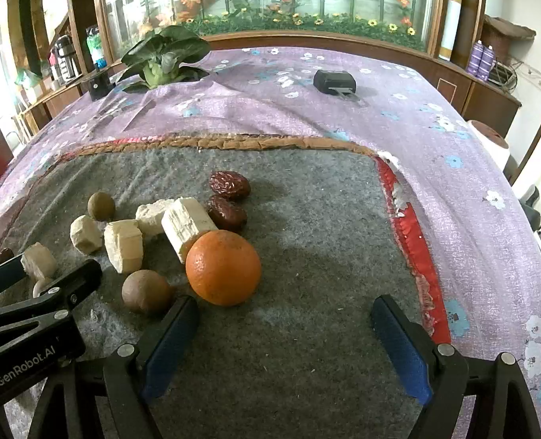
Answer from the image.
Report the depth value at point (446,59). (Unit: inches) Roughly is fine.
Around 36 inches.
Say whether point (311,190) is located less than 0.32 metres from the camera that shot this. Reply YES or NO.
YES
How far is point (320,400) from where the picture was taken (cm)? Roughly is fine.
Estimated at 8 centimetres.
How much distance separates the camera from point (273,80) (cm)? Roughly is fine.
I'd say 34 centimetres.
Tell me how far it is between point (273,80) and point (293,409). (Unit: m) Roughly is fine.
Just about 0.39 metres.
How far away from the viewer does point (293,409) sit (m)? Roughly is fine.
Estimated at 0.08 metres.
